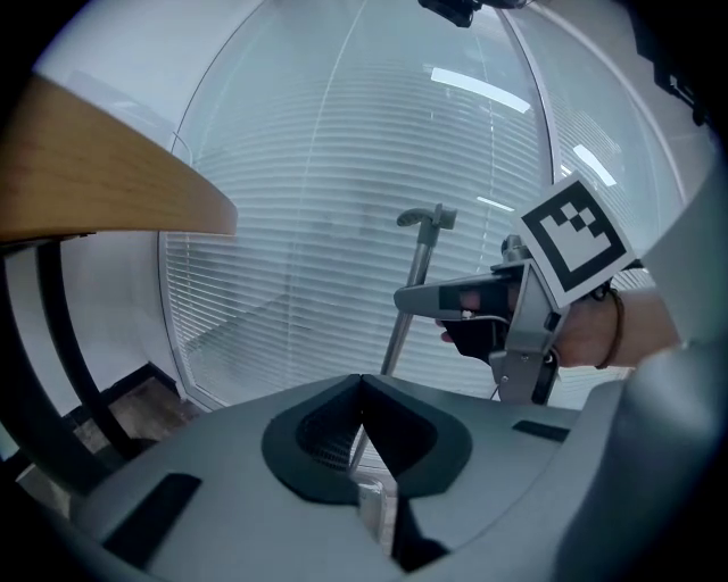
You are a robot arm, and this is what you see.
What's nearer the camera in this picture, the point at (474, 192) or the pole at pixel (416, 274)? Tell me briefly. Should be the pole at pixel (416, 274).
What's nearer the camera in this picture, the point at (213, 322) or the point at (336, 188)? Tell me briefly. Should be the point at (336, 188).
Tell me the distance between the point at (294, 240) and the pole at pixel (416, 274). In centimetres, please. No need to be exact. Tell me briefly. It comes to 24 cm.
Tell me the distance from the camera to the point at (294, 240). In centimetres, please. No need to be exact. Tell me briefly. I'd estimate 31 cm.
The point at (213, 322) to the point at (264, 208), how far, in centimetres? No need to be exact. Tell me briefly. Close to 34 cm.
